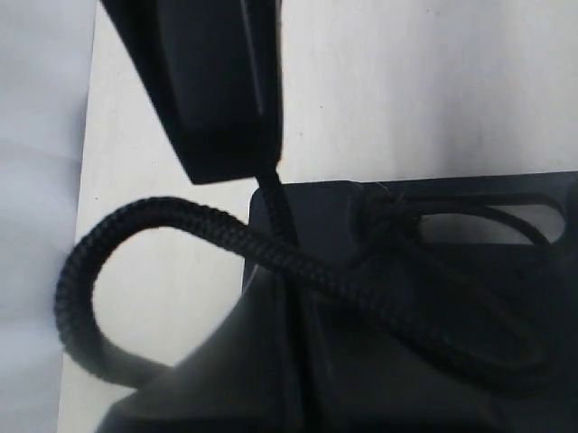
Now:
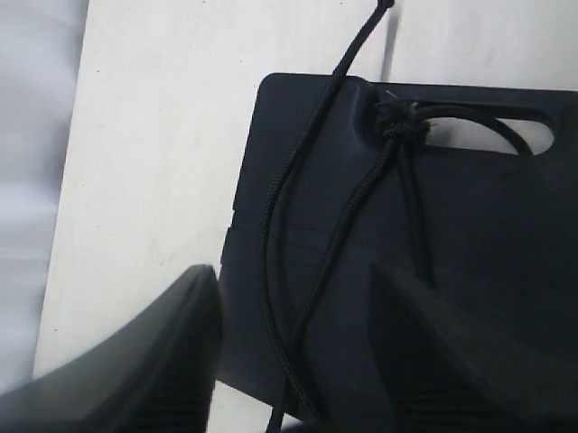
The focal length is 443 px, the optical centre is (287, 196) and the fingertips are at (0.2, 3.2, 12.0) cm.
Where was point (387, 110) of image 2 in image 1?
[379, 210]
